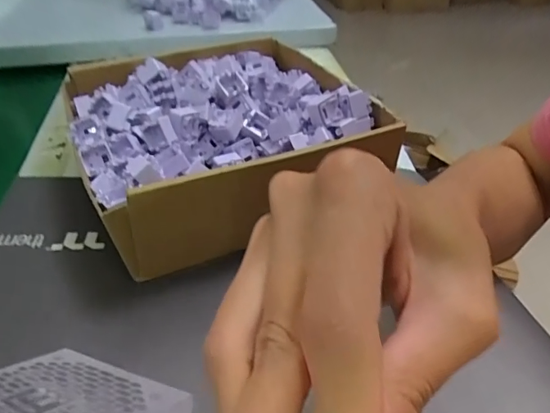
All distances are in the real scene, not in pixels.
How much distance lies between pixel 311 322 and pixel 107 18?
0.740 m

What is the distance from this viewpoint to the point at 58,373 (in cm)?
24.2

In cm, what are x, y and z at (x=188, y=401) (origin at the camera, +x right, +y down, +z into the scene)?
(-4.2, 9.5, 23.2)

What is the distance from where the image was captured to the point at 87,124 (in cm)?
32.9

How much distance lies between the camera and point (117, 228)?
0.268 meters

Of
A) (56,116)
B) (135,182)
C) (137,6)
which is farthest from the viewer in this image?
(137,6)

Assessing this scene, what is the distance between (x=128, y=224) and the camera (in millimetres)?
269

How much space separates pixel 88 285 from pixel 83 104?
5.98 inches

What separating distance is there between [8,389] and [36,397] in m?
0.015

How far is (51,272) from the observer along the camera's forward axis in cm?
31.8

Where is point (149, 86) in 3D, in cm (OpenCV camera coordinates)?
(-9.7, -9.2, 36.5)

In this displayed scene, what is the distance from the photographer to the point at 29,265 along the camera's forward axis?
317mm

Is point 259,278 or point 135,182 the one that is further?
point 135,182

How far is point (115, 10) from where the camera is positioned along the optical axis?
68.7 cm

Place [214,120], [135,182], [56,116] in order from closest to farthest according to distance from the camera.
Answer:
[135,182], [214,120], [56,116]

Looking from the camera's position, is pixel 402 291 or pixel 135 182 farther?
pixel 135 182

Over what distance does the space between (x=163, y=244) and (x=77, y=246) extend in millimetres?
75

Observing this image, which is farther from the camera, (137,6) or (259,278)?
(137,6)

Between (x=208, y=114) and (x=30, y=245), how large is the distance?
0.154 metres

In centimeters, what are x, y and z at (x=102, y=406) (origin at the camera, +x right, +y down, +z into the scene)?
(-8.3, 9.6, 22.9)

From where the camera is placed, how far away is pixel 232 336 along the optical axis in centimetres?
13.4

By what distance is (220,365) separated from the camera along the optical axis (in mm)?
130

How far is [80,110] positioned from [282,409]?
1.103ft
